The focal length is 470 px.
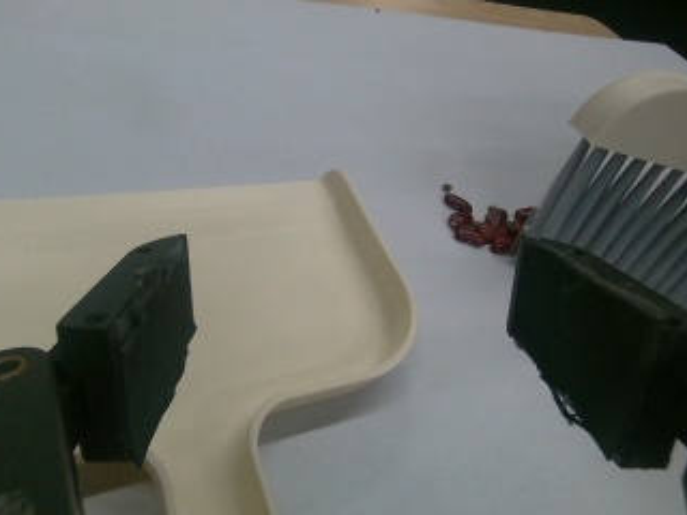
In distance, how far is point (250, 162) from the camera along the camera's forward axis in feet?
0.727

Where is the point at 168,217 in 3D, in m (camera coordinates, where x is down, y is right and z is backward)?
(-0.016, -0.071, -0.184)

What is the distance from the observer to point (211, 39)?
281 millimetres

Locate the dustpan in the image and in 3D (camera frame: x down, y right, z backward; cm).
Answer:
(205,267), at (0.4, -5.3, -17.5)

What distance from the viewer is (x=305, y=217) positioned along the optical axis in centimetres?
20.8

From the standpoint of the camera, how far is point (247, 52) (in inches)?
11.18

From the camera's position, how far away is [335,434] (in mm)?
153

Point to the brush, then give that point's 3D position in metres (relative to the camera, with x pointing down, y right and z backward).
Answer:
[651,230], at (-0.012, 0.136, -0.217)

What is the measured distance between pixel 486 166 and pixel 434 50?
0.137 meters

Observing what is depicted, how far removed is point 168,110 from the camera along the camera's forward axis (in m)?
0.226

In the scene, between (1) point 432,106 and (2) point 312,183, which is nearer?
(2) point 312,183

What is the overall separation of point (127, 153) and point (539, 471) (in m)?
0.207

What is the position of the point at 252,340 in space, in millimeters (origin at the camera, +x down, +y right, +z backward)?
(29, -33, -163)

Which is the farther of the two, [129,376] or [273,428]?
[273,428]

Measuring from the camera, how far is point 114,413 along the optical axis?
0.063 meters

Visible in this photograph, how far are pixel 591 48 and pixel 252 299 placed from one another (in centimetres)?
48.9

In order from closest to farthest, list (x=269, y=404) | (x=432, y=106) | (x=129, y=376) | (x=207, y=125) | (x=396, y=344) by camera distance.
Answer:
1. (x=129, y=376)
2. (x=269, y=404)
3. (x=396, y=344)
4. (x=207, y=125)
5. (x=432, y=106)

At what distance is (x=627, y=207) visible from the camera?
0.692 ft

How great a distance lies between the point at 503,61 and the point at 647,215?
237 mm
